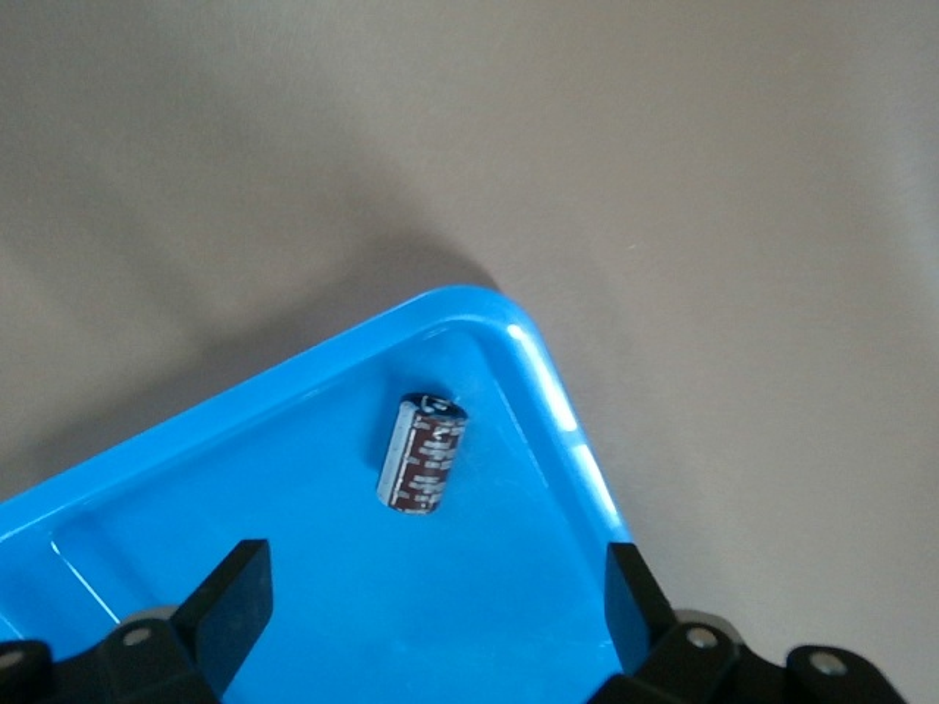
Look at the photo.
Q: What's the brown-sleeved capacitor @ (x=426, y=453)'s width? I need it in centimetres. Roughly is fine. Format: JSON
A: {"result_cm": 3}
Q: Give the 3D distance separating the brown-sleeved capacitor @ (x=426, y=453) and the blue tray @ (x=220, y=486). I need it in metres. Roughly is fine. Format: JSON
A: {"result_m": 0.10}
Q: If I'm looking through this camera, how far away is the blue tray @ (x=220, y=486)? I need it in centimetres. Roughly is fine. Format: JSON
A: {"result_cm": 26}
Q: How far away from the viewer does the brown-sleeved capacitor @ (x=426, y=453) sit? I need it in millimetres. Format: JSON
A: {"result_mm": 234}
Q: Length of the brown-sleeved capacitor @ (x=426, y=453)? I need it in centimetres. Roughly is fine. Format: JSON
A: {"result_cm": 5}
